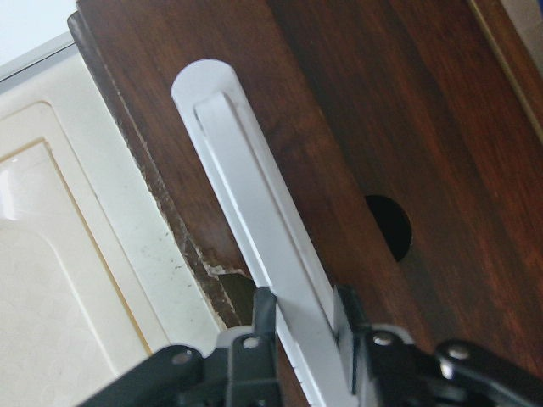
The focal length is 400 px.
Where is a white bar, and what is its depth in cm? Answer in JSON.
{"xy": [226, 137], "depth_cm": 15.3}
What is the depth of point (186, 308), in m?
0.210
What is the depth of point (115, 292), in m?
0.212
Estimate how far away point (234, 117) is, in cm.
15.3
